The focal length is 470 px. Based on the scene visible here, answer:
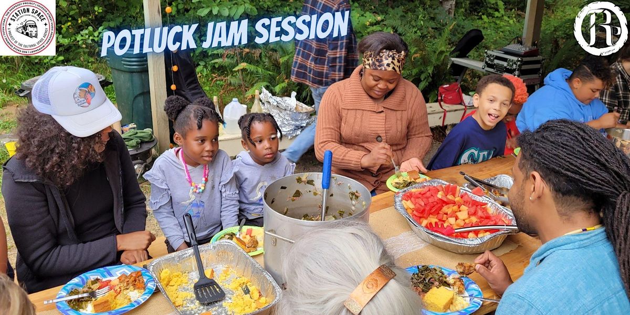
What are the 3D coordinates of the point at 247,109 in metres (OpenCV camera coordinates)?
(-0.97, -0.69, 6.82)

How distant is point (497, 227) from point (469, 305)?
1.57 ft

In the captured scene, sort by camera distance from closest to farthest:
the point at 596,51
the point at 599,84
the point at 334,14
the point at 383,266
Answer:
the point at 383,266 → the point at 599,84 → the point at 334,14 → the point at 596,51

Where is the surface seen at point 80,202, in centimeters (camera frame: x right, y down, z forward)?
(-118, 23, 237)

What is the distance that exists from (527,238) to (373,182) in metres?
1.25

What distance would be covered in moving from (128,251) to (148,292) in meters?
0.62

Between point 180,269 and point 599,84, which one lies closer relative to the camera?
point 180,269

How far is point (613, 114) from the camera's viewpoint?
391 centimetres

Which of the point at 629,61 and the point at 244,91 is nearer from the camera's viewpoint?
the point at 629,61

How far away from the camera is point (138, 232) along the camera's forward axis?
95.8 inches

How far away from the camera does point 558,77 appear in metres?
3.99

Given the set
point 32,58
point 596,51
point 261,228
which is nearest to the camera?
point 261,228

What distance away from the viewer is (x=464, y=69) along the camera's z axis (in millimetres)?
7223

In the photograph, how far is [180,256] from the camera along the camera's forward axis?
195cm

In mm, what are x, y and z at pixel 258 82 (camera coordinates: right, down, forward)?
(-859, -1136, 7117)

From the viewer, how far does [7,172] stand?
2156 millimetres

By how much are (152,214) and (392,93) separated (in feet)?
9.06

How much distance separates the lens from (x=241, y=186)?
9.93ft

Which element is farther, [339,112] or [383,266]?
[339,112]

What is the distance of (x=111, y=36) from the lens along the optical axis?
4.45m

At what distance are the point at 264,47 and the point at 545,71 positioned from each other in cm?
479

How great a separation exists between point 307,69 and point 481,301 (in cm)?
371

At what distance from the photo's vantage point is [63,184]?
7.26 feet
